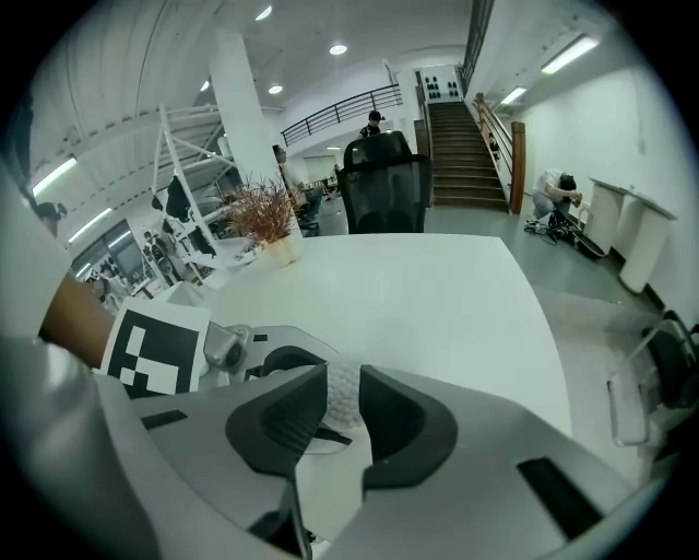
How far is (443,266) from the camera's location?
31.5 centimetres

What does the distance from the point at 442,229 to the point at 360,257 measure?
5.577 feet

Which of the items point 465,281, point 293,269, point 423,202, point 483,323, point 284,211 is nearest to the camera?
point 483,323

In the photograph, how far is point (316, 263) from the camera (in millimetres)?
444

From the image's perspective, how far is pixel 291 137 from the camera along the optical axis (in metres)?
5.377

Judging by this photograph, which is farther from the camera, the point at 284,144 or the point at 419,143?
the point at 284,144

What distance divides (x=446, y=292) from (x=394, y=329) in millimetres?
118

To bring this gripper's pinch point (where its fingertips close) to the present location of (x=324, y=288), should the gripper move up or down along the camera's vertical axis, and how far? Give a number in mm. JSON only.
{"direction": "up", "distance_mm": 44}

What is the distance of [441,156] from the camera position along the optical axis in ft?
7.918

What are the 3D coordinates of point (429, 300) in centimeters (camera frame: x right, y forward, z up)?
(13.8, 25.7, -2.7)

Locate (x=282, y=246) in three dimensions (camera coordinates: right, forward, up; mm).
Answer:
(-178, 435, 104)

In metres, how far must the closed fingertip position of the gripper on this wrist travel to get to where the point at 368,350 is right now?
0.120

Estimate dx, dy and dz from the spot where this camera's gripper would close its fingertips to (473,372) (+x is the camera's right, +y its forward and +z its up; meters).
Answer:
(0.156, 0.046, -0.050)

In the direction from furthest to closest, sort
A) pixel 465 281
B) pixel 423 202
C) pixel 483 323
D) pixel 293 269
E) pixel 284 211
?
pixel 423 202 > pixel 293 269 > pixel 284 211 > pixel 465 281 > pixel 483 323

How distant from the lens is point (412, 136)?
1715 millimetres

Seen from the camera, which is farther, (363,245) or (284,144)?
(284,144)

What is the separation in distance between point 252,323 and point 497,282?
0.481 metres

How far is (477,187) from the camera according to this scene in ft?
6.378

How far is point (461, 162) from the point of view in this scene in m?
2.187

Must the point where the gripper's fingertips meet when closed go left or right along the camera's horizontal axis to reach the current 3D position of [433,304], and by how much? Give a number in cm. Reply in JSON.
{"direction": "right", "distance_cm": 14.7}

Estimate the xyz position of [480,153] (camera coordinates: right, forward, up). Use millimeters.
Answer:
(2423, 2039, 2372)

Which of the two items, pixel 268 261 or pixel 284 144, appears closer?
pixel 268 261

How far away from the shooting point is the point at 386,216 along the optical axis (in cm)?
83.6

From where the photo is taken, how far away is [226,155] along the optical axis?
979mm

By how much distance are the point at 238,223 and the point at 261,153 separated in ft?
3.650

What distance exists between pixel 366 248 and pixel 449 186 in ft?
9.183

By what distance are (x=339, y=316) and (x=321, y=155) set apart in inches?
311.58
